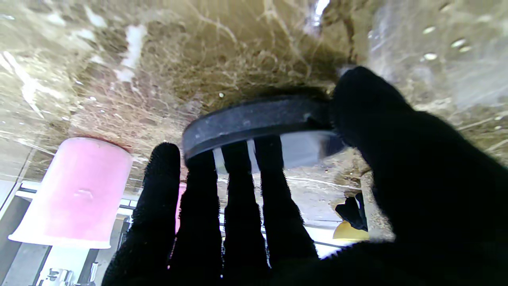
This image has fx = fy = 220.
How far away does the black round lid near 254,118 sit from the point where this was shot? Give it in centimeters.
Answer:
8.3
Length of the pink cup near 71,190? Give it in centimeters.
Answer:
8.0
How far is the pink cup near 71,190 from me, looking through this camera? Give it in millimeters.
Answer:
155
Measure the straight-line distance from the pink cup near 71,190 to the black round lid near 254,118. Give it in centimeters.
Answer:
15.4
